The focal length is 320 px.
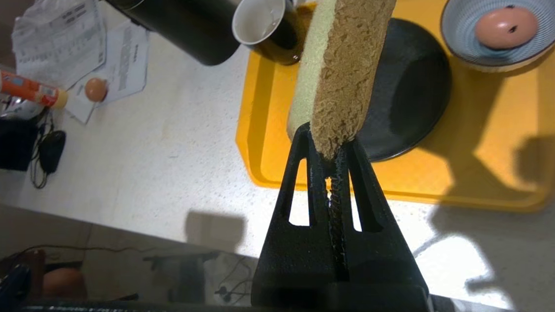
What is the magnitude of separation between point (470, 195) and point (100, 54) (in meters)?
0.927

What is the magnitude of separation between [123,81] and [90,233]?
1748mm

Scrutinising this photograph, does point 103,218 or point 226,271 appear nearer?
point 103,218

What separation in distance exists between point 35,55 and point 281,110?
87.7cm

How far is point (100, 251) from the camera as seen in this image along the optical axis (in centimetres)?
208.2

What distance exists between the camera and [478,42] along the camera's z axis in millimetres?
355

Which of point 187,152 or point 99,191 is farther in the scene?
point 99,191

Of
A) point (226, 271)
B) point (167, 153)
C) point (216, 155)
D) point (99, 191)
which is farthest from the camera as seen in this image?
point (226, 271)

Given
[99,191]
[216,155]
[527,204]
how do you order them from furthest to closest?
[99,191], [216,155], [527,204]

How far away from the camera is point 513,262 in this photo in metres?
0.319

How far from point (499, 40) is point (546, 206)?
18.3 centimetres

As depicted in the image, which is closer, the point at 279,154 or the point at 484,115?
the point at 484,115

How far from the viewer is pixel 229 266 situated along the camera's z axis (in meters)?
1.535

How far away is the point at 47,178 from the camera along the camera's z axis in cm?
88.3

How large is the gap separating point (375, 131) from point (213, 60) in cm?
34.9

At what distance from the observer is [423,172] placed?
380 millimetres

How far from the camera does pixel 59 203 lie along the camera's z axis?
32.44 inches

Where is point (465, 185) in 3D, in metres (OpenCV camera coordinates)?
(0.217, 0.035, 0.354)

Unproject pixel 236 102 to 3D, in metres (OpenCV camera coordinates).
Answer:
(-0.073, -0.097, 0.572)

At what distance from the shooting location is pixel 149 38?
2.489 feet

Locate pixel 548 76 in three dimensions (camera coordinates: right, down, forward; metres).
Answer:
(0.291, -0.085, 0.318)

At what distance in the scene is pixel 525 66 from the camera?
342 millimetres

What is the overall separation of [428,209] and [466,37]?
0.682ft
